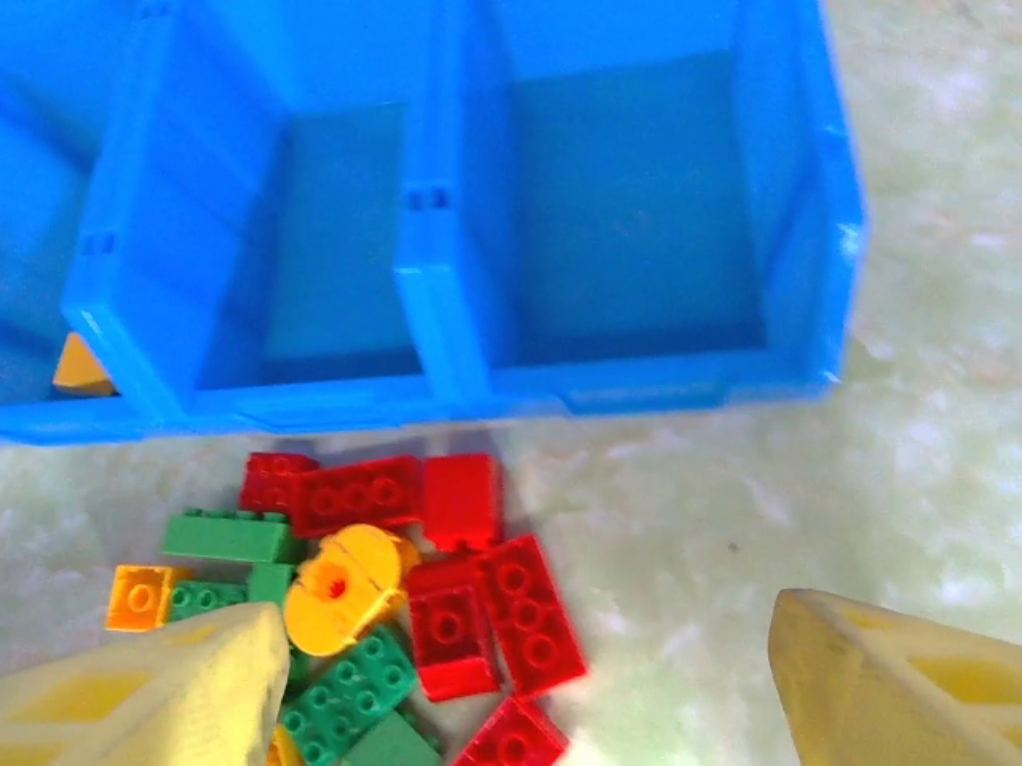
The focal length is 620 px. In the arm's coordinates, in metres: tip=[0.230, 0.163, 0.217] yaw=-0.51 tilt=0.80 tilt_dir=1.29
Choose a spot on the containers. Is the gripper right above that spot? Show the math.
Containers: pixel (455, 327)
Where the gripper would land: (634, 610)
Error right in the picture ≈ -0.054 m
Error up in the picture ≈ 0.109 m
Picture right, in the arm's axes = (cos(yaw), sin(yaw)) = (cos(-0.51), sin(-0.51)) = (0.873, -0.488)
Picture up, in the arm's axes = (-sin(yaw), cos(yaw)) = (0.488, 0.873)
Move = error right × picture right + error up × picture up = -0.054 × (0.873, -0.488) + 0.109 × (0.488, 0.873) = (0.006, 0.122) m
Target = tip + move = (0.230, 0.163) + (0.006, 0.122) = (0.236, 0.285) m
Distance to move = √(0.006² + 0.122²) = 0.122 m
Lined up (within 0.02 m)? 0.122 ≥ 0.02, so no
